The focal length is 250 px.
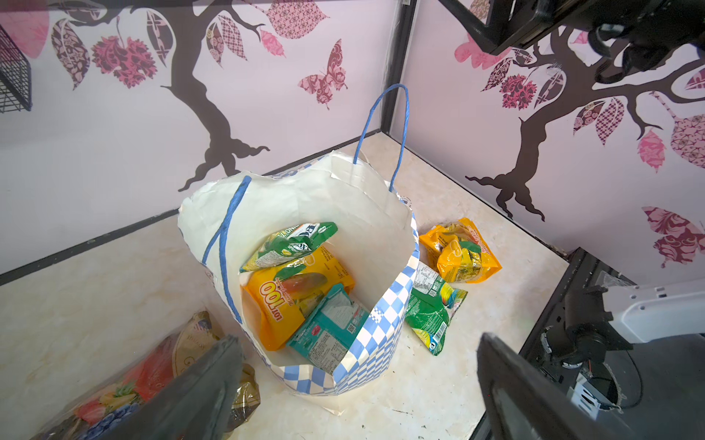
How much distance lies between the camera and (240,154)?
2.273 feet

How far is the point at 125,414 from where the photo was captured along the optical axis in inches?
12.33

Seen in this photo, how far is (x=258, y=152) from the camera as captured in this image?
28.60 inches

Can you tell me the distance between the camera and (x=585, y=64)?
1.746 feet

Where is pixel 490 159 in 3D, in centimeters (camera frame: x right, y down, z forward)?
(42.0, -15.0, 76.8)

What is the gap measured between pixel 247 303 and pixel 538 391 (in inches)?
17.82

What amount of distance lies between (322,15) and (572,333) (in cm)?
83.0

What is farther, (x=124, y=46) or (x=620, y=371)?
(x=620, y=371)

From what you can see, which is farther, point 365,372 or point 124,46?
point 124,46

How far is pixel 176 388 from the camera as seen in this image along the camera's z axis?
0.067 metres

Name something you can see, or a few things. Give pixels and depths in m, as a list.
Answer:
- yellow packet [297, 293]: 0.454 m
- paper bag [382, 343]: 0.231 m

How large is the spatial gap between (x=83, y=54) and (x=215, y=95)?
20.7cm

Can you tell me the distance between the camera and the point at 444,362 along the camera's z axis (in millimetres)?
457

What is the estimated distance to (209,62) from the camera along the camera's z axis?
0.528m

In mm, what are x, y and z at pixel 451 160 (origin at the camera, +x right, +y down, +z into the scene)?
(341, -165, 871)

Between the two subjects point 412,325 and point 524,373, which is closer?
point 524,373

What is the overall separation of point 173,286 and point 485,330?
0.636 metres

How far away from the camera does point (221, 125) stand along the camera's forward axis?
617 millimetres
